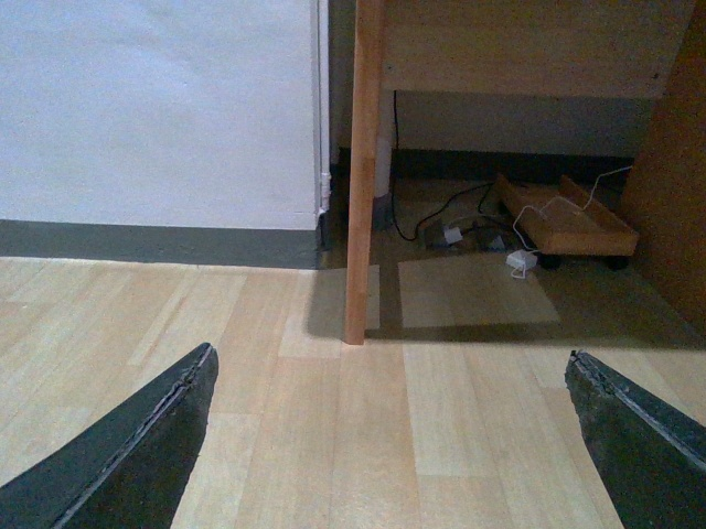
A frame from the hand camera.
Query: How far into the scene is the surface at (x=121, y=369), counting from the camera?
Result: about 824 mm
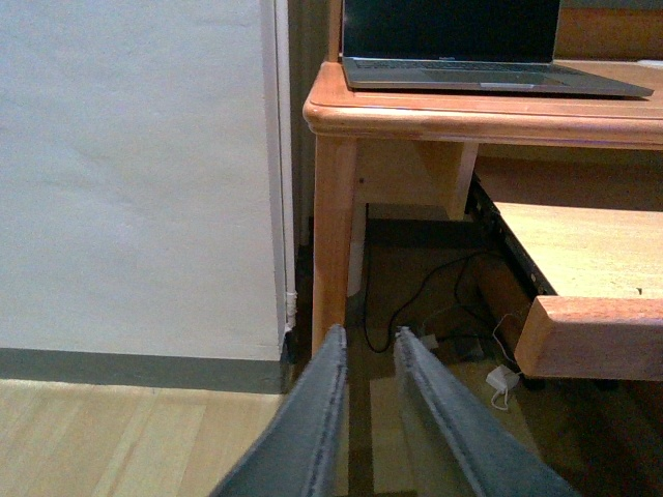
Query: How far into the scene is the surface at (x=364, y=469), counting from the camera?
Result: about 853 mm
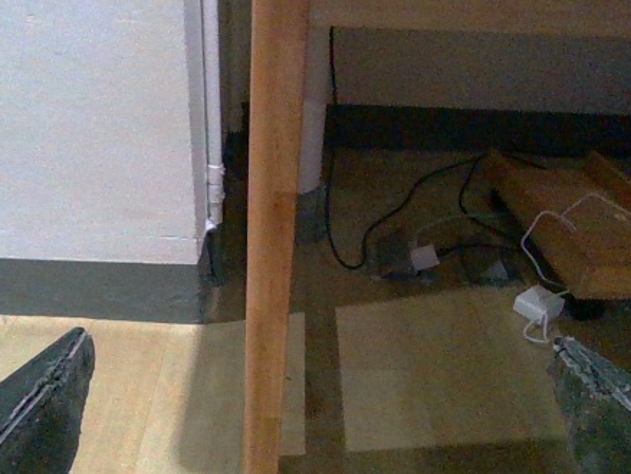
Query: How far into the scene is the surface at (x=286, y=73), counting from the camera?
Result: about 394 mm
